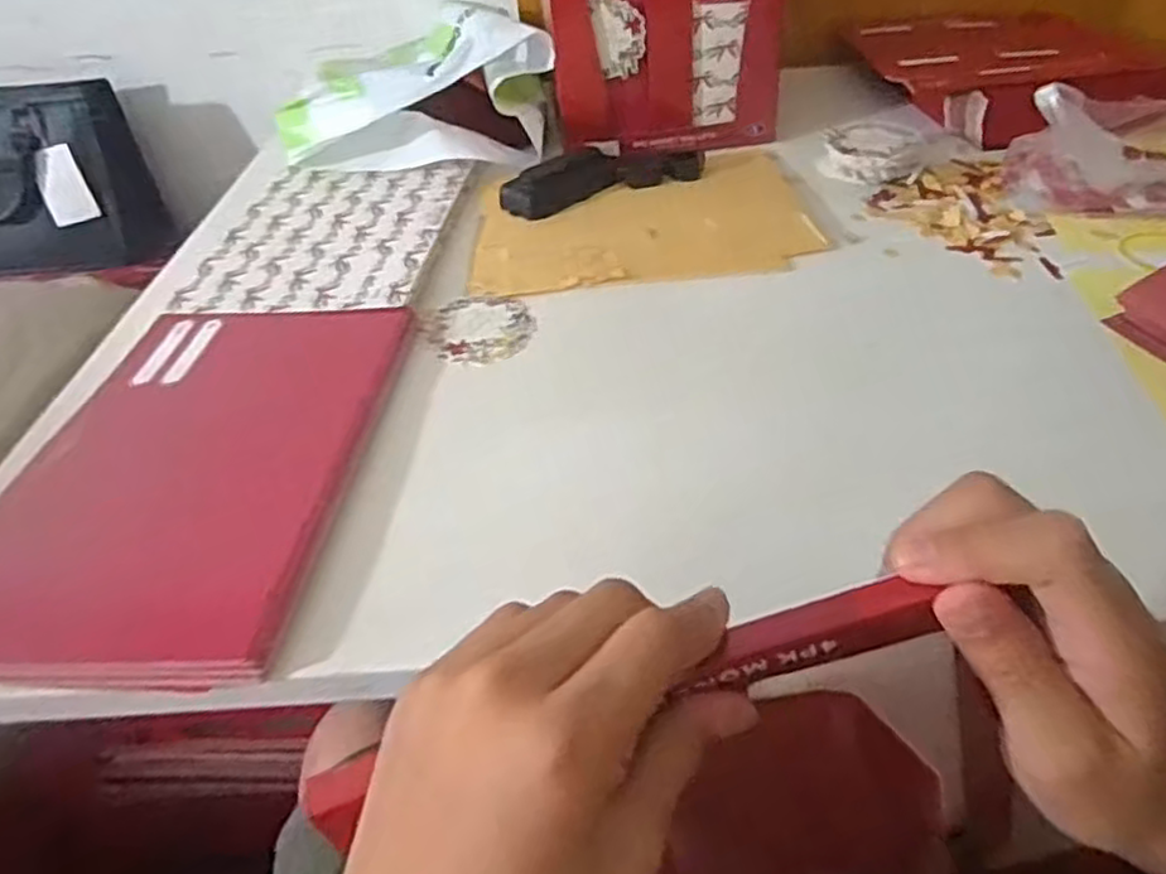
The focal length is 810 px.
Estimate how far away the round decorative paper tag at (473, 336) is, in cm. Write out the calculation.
Edge pixels: (423, 333), (536, 329)
Real span: about 7.7 cm
Span in the image = sqrt((536 - 423)^2 + (333 - 329)^2) = 113 px
Distance from the camera = focal length * real span / span in the image = 810 * 7.7 / 113 = 55.2 cm
